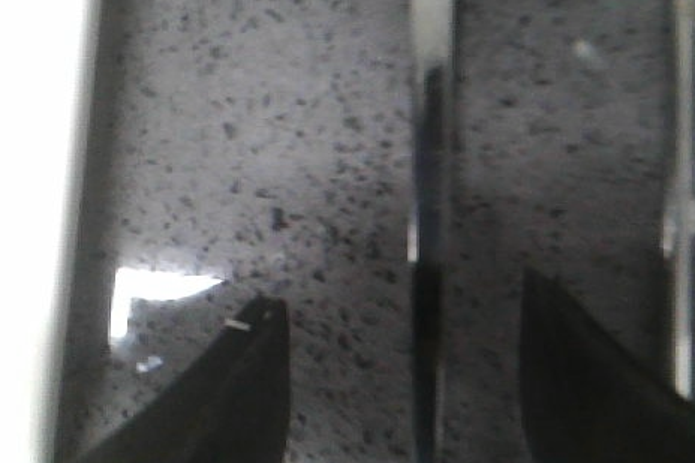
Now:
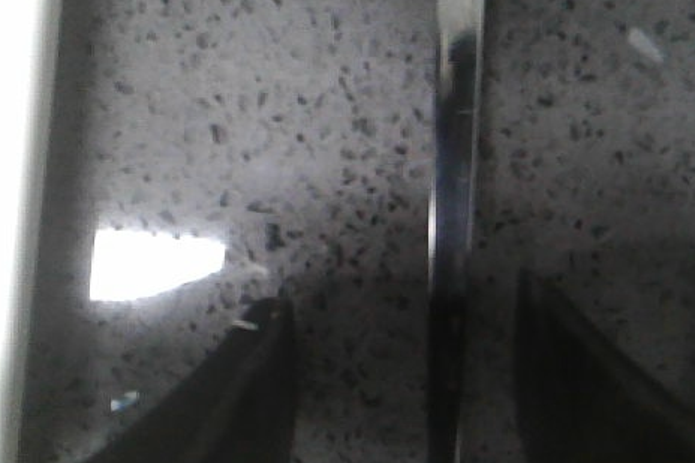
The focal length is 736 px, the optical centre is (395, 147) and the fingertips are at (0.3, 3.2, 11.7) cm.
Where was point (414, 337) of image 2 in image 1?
[400, 307]
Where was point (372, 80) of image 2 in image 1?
[360, 84]
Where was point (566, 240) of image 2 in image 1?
[530, 221]
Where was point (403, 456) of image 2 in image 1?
[393, 412]
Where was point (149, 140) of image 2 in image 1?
[170, 136]
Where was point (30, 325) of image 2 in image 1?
[70, 298]
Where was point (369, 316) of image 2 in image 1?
[361, 288]
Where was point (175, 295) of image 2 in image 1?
[194, 270]
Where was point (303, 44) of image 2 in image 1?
[301, 54]
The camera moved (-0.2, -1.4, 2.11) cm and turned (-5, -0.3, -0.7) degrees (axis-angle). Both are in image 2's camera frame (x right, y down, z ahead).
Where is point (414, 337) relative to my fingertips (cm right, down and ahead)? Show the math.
In image 1: (400, 307)
Lens distortion: small
Corrected for the turn = (400, 307) rotated by (5, 0.3, 0.7) degrees = (402, 241)
Shift in y = 241 − 337 = -96 px
Pixels from centre = 241 − 147 = 94 px
Depth = (focal length × move down − pixels from centre × move ahead) / shift = (736 × (-1.4) − 94 × 2.11) / (-96) = (-1030.4 − 198.34) / (-96) = -1228.74 / (-96) = 12.8 cm
Right of the camera = (x − centre x) × depth / focal length = (414 − 395) × 12.8 / 736 = 0.3 cm
Down from the camera = (y − centre y) × depth / focal length = (337 − 147) × 12.8 / 736 = 3.3 cm
Offset = (right, down, depth) − fingertips = (0.3, 3.3, 12.8) − (0.3, 3.2, 11.7) = (0.0, 0.1, 1.1) cm
Between the fingers? maybe
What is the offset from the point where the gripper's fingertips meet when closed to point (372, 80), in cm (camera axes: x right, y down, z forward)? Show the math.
In image 1: (360, 84)
Lens distortion: small
Corrected for the turn = (360, 84) rotated by (5, 0.3, 0.7) degrees = (365, 18)
Shift in y = 18 − 80 = -62 px
Pixels from centre = 18 − 147 = -129 px
Depth = (focal length × move down − pixels from centre × move ahead) / shift = (736 × (-1.4) − (-129) × 2.11) / (-62) = (-1030.4 − (-272.19)) / (-62) = -758.21 / (-62) = 12.2 cm
Right of the camera = (x − centre x) × depth / focal length = (372 − 395) × 12.2 / 736 = -0.4 cm
Down from the camera = (y − centre y) × depth / focal length = (80 − 147) × 12.2 / 736 = -1.1 cm
Offset = (right, down, depth) − fingertips = (-0.4, -1.1, 12.2) − (0.3, 3.2, 11.7) = (-0.7, -4.3, 0.5) cm
Between the fingers? no
